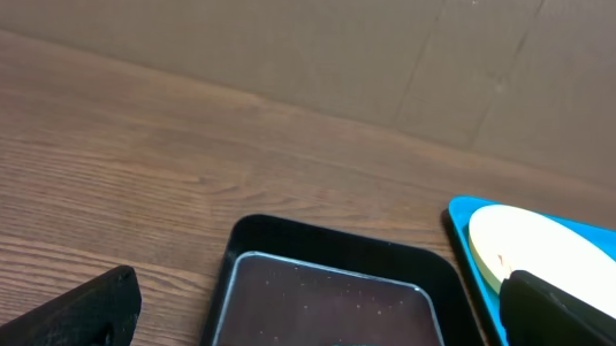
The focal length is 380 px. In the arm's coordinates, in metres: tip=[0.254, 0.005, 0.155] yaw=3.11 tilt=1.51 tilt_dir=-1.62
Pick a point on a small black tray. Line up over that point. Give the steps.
Small black tray: at (267, 235)
Going straight down, the gripper lands: below the image
Error right in the image ≈ -0.003 m
Error up in the image ≈ 0.167 m
Image right, in the arm's axes = (cos(yaw), sin(yaw)) = (cos(3.11), sin(3.11)) = (-1.000, 0.032)
Image up, in the arm's axes = (-sin(yaw), cos(yaw)) = (-0.032, -1.000)
Move = error right · image right + error up · image up = -0.003 · (-1.000, 0.032) + 0.167 · (-0.032, -1.000) = (-0.002, -0.167) m
Goal = tip + move = (0.254, 0.005) + (-0.002, -0.167) = (0.252, -0.162) m
Distance to move = √((-0.002)² + (-0.167)²) = 0.167 m
Lined up to begin with (within 0.02 m)? 0.167 ≥ 0.02, so no
